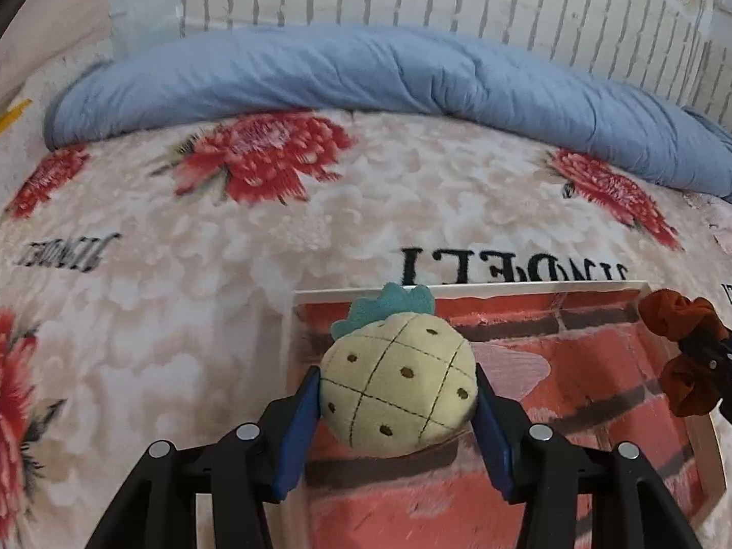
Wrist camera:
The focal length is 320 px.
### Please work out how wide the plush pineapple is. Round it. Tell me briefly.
I'd put it at 6 cm.

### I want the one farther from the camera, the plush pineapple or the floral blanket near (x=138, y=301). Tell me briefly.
The floral blanket is farther.

